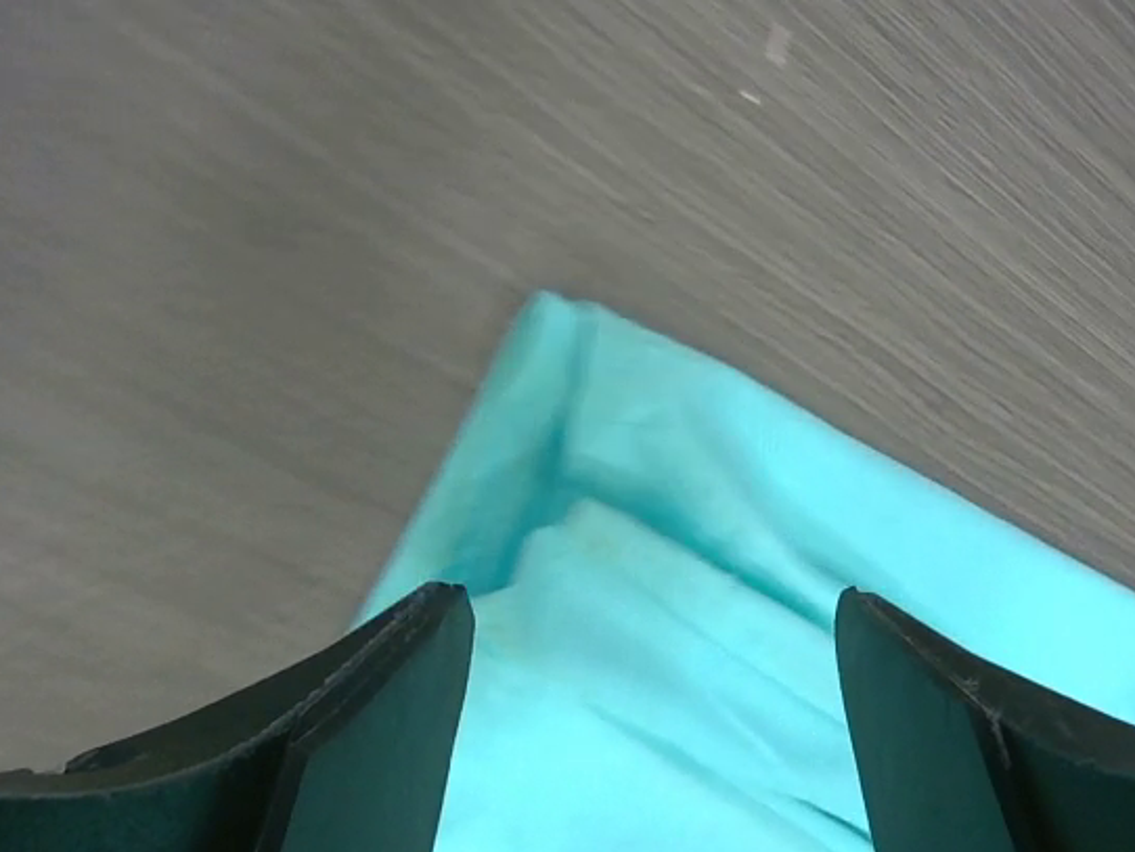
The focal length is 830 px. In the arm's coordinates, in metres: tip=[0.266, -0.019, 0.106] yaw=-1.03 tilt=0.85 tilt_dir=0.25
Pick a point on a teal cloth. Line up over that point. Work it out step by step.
Teal cloth: pixel (652, 524)
Where the gripper would land: (555, 548)
Error right in the picture ≈ 0.028 m
Error up in the picture ≈ 0.006 m
Picture right, in the arm's axes = (cos(yaw), sin(yaw)) = (cos(-1.03), sin(-1.03)) = (0.515, -0.857)
Picture up, in the arm's axes = (-sin(yaw), cos(yaw)) = (0.857, 0.515)
Move = error right × picture right + error up × picture up = 0.028 × (0.515, -0.857) + 0.006 × (0.857, 0.515) = (0.020, -0.021) m
Target = tip + move = (0.266, -0.019) + (0.020, -0.021) = (0.286, -0.040) m
Length of the move = √(0.020² + (-0.021)²) = 0.029 m
Lined up already (within 0.02 m)? 0.029 ≥ 0.02, so no
